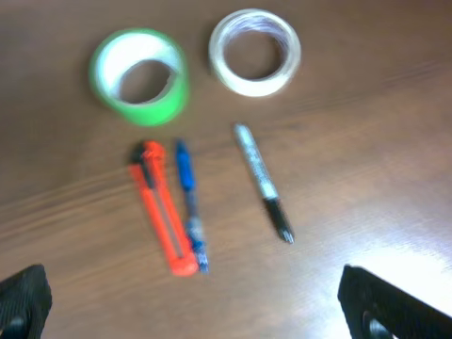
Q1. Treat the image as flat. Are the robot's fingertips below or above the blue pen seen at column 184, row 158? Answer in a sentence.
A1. The robot's fingertips appear below the blue pen seen at column 184, row 158 in the image.

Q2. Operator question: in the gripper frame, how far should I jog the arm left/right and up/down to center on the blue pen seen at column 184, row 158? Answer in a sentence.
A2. It's 0.016 m left and 0.057 m down in the gripper's frame.

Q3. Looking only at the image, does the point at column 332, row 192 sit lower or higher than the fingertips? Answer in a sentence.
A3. The point at column 332, row 192 is higher in the image.

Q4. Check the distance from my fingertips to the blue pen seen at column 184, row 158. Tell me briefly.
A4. 0.243 m, roughly.

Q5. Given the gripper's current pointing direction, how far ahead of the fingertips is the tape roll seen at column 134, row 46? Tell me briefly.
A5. Roughly 0.283 m ahead of the tips.

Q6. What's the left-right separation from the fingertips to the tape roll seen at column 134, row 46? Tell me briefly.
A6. Roughly 0.070 m left.

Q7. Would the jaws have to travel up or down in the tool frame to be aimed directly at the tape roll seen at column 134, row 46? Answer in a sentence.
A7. Move the gripper up.

